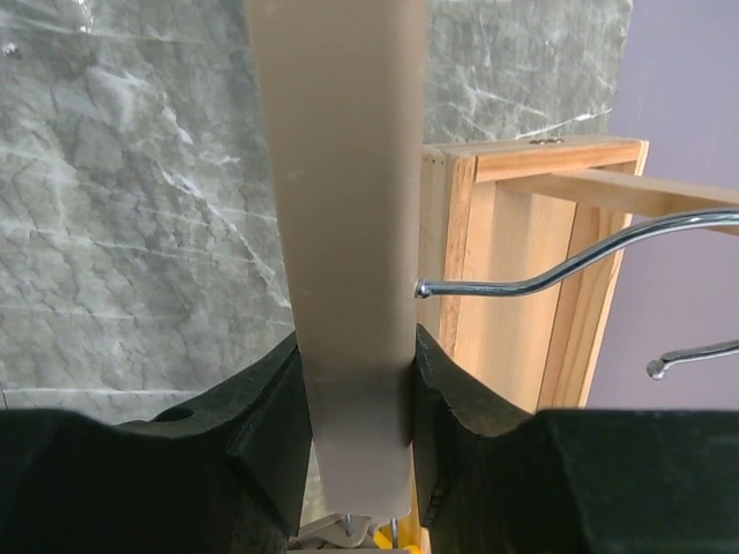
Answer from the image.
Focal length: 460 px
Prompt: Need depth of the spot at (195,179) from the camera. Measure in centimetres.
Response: Approx. 21.8 cm

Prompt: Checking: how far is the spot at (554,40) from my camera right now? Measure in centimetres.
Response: Approx. 34.6 cm

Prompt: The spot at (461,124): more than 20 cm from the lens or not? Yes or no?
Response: Yes

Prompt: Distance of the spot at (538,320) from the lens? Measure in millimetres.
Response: Approx. 458 mm

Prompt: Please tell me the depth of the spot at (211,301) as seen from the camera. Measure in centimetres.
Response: Approx. 24.3 cm

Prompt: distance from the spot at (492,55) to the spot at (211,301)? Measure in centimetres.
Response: Approx. 24.6 cm

